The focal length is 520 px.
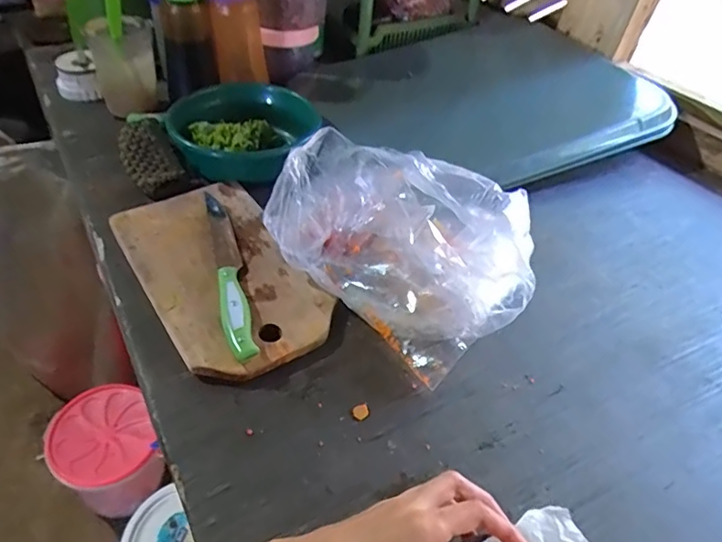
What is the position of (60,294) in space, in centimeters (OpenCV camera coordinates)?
(-72.2, 5.6, 118.9)

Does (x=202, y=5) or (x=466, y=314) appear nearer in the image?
(x=466, y=314)

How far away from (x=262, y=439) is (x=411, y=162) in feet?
0.942

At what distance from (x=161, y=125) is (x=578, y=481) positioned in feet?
2.028

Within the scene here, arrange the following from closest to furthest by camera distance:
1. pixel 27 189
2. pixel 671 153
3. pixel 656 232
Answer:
1. pixel 656 232
2. pixel 671 153
3. pixel 27 189

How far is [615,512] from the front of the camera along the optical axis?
0.399m

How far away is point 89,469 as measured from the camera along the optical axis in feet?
3.703

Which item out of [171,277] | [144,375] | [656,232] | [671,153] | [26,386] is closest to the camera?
[144,375]

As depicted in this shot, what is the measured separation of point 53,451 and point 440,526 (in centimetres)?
114.0

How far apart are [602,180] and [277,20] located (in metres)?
0.516

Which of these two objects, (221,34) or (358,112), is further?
(358,112)

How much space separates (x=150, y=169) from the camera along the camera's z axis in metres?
0.640

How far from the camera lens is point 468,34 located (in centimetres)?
104.0

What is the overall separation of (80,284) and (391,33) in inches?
33.80

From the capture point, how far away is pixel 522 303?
46.7 centimetres

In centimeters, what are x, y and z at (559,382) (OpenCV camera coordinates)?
(17.7, 10.0, 48.3)

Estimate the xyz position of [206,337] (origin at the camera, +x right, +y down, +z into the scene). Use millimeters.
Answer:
(-138, 59, 452)

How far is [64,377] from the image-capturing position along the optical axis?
1361 mm

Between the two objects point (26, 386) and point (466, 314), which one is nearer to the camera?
point (466, 314)

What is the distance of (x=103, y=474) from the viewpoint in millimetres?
1132

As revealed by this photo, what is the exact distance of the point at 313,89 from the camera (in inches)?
33.49

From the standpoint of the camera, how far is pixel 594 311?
0.554 meters

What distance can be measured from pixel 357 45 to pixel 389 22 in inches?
2.79
